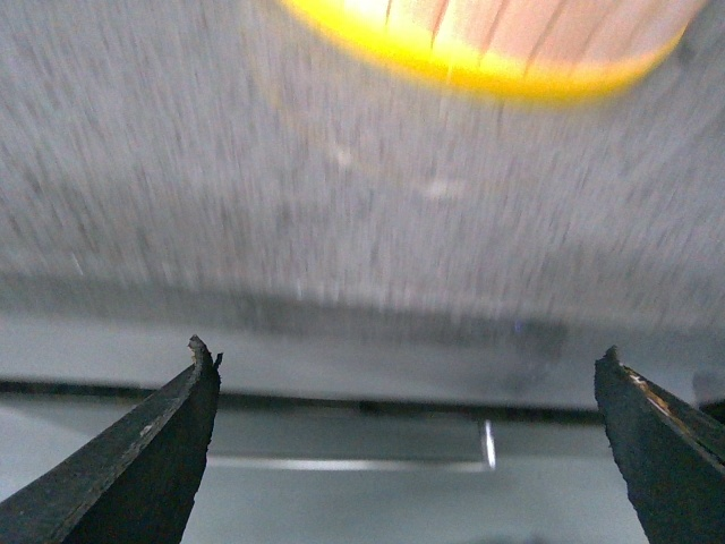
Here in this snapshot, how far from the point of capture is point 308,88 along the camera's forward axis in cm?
20.0

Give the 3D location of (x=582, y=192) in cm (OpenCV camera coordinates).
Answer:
(9.6, -3.8, 19.5)

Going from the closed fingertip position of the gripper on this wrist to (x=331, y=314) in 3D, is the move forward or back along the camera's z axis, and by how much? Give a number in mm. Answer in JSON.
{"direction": "forward", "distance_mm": 52}

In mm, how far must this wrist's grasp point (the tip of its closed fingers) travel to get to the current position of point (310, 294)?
62

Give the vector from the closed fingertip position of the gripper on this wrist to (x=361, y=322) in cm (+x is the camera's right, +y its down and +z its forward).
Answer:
(-0.9, -0.6, 5.3)

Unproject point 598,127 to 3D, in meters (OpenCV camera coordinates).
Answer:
(0.099, -0.063, 0.188)

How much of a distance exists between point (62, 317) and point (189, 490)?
0.080m

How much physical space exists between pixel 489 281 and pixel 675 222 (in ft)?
0.327

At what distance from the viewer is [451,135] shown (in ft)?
0.617

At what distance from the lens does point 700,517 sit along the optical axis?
73mm

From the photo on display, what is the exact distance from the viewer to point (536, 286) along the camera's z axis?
0.175 meters

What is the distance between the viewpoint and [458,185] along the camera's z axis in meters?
0.187

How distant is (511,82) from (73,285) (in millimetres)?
169

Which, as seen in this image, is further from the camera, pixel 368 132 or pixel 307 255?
pixel 368 132

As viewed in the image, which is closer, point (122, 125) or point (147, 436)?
point (147, 436)

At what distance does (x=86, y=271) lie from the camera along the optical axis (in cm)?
14.2

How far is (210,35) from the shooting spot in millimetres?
208

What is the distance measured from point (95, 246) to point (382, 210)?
101mm

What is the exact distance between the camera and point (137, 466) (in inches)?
2.73

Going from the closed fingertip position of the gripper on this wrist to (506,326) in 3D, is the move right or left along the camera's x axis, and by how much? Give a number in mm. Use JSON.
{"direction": "right", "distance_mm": 44}

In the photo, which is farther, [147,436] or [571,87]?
[571,87]

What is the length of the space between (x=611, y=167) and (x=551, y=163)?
3.0cm

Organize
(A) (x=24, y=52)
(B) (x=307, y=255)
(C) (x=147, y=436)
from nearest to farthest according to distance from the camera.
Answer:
1. (C) (x=147, y=436)
2. (B) (x=307, y=255)
3. (A) (x=24, y=52)

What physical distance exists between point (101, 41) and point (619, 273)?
0.241 meters

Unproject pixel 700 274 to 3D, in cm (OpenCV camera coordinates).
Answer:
(14.5, -0.2, 19.2)

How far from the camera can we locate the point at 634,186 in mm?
197

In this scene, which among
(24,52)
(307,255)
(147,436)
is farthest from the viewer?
(24,52)
